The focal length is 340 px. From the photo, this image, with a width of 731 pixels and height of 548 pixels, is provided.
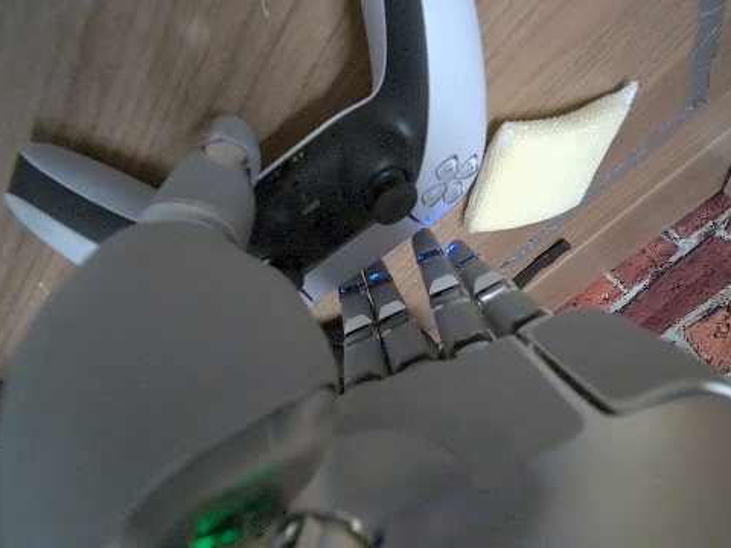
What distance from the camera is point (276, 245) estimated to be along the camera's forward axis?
0.124m

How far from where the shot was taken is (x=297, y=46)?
0.418 feet

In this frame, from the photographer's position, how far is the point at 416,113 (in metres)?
0.111

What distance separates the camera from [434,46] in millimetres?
99

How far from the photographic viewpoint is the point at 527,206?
0.225 metres

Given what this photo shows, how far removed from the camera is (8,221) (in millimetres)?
132

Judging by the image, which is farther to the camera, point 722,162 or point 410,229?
point 722,162

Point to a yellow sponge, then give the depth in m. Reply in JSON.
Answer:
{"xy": [561, 145], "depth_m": 0.197}

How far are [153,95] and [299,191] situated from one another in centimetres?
5.8

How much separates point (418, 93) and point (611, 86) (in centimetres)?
18.0

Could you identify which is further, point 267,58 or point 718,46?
point 718,46

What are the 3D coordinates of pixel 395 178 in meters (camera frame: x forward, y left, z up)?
(0.112, -0.010, 0.029)

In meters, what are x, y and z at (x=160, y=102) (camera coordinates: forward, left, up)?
(0.124, 0.071, 0.055)

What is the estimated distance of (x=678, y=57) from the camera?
0.700ft

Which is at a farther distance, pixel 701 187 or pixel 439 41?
pixel 701 187

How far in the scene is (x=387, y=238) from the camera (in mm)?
136

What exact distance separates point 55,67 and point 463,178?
134mm

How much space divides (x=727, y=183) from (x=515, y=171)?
17.35 inches
